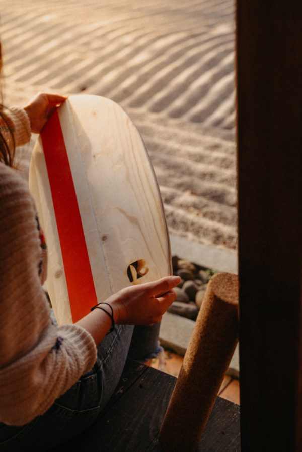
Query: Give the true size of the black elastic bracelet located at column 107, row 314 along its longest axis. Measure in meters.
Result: 0.058 meters
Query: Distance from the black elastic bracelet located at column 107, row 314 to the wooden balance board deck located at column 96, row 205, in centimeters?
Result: 53.9 centimeters
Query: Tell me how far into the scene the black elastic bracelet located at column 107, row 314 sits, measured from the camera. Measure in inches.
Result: 64.6 inches
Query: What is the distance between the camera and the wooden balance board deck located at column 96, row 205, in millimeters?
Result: 2131 millimeters
